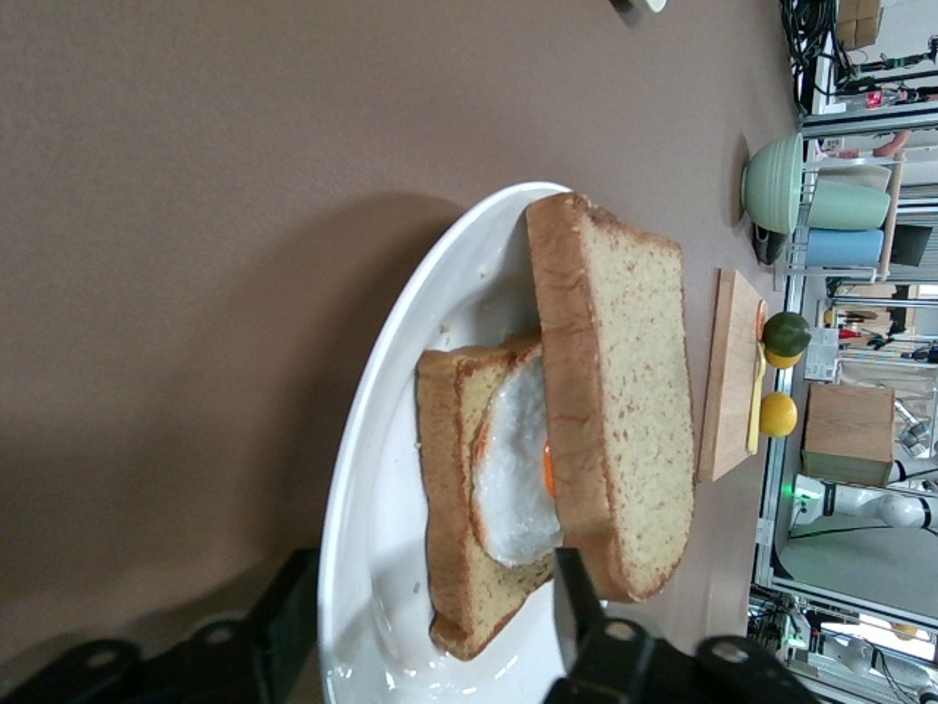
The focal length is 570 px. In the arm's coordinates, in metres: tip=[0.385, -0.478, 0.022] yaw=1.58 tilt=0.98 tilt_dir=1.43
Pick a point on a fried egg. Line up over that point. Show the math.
Fried egg: pixel (513, 470)
Where the gripper would land: (385, 553)
Gap right in the picture ≈ 0.045 m
Gap up in the picture ≈ 0.016 m
Picture right, in the arm's axes = (cos(yaw), sin(yaw)) = (cos(1.58), sin(1.58)) = (-0.009, 1.000)
Picture up, in the arm's axes = (-sin(yaw), cos(yaw)) = (-1.000, -0.009)
Move = gap right × picture right + gap up × picture up = 0.045 × (-0.009, 1.000) + 0.016 × (-1.000, -0.009) = (-0.016, 0.045) m
New position = tip + move = (0.385, -0.478) + (-0.016, 0.045) = (0.369, -0.433) m
Length of the move = √((-0.016)² + 0.045²) = 0.048 m
Lined up before the move (within 0.02 m)? 0.048 ≥ 0.02, so no
